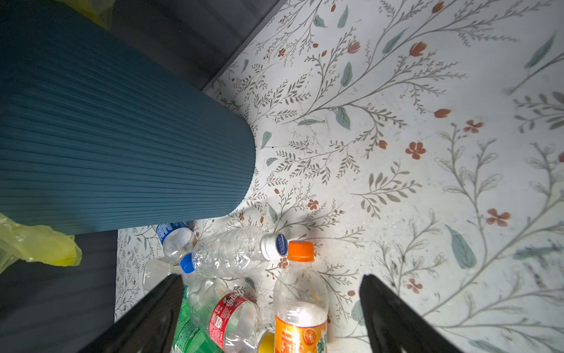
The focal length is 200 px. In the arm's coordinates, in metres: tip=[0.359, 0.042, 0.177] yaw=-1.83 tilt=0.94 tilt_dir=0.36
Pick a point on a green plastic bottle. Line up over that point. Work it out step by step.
Green plastic bottle: pixel (192, 341)
Going straight down, the gripper lands at: (361, 250)
Offset right in the picture ≈ -0.242 m
Offset up in the picture ≈ -0.132 m
Picture right, in the arm's axes = (cos(yaw), sin(yaw)) = (cos(-1.83), sin(-1.83)) = (-0.256, -0.967)
Picture up, in the arm's axes = (-sin(yaw), cos(yaw)) = (0.967, -0.256)
Move = offset right * picture right + offset up * picture up = -0.242 * (-0.256, -0.967) + (-0.132) * (0.967, -0.256) = (-0.066, 0.268) m
New position = tip + move = (0.359, 0.042) + (-0.066, 0.268) = (0.293, 0.310) m
Length of the move = sqrt((-0.066)^2 + 0.268^2) = 0.276 m
Already lined up (within 0.02 m)? 0.276 >= 0.02, so no
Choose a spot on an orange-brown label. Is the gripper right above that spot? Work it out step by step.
Orange-brown label: pixel (296, 340)
Going straight down, the gripper lands at: (361, 250)
Offset right in the picture ≈ -0.056 m
Offset up in the picture ≈ -0.077 m
Picture right, in the arm's axes = (cos(yaw), sin(yaw)) = (cos(-1.83), sin(-1.83)) = (-0.256, -0.967)
Picture up, in the arm's axes = (-sin(yaw), cos(yaw)) = (0.967, -0.256)
Move = offset right * picture right + offset up * picture up = -0.056 * (-0.256, -0.967) + (-0.077) * (0.967, -0.256) = (-0.060, 0.074) m
New position = tip + move = (0.359, 0.042) + (-0.060, 0.074) = (0.299, 0.116) m
Length of the move = sqrt((-0.060)^2 + 0.074^2) = 0.095 m
Lined up (within 0.02 m)? 0.095 >= 0.02, so no
